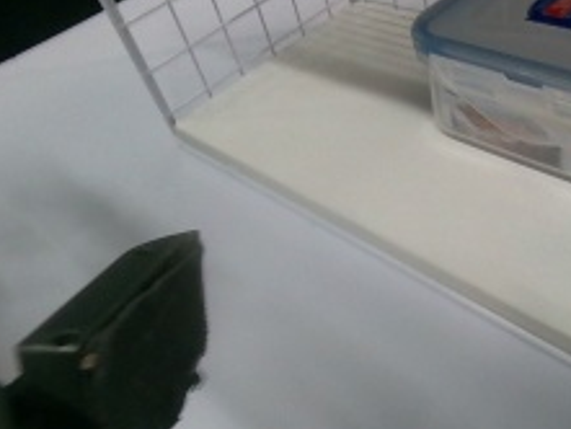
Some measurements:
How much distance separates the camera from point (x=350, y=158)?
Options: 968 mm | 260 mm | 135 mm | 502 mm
260 mm
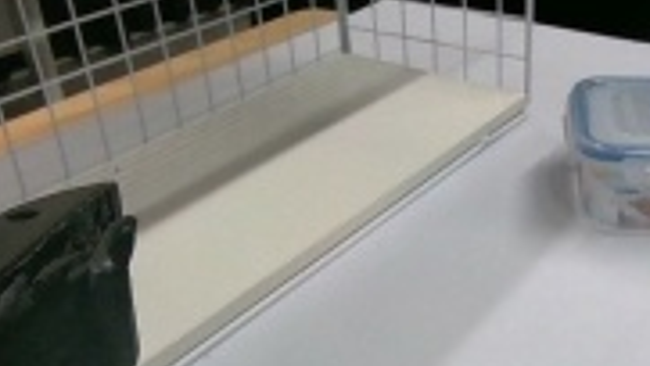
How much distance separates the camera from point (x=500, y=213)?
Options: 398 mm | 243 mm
398 mm
